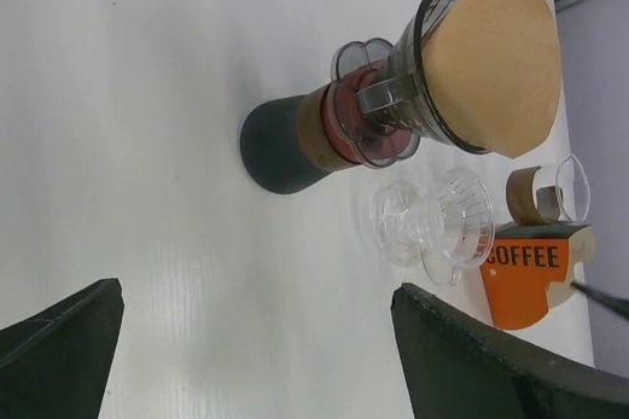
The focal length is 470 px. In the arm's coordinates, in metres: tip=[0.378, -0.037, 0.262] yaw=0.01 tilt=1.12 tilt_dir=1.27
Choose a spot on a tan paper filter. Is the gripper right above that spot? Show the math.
Tan paper filter: pixel (493, 58)
Where the gripper would land: (82, 304)
Error right in the picture: about 0.159 m
Error up in the picture: about 0.132 m
Picture right, in the arm's axes = (cos(yaw), sin(yaw)) = (cos(0.01), sin(0.01)) = (1.000, 0.010)
Picture up, in the arm's axes = (-sin(yaw), cos(yaw)) = (-0.010, 1.000)
Move = error right * picture right + error up * picture up = 0.159 * (1.000, 0.010) + 0.132 * (-0.010, 1.000) = (0.158, 0.134) m
Target = tip + move = (0.378, -0.037) + (0.158, 0.134) = (0.536, 0.097) m
Distance to move = sqrt(0.158^2 + 0.134^2) = 0.207 m
Lined up (within 0.02 m)? 0.207 >= 0.02, so no
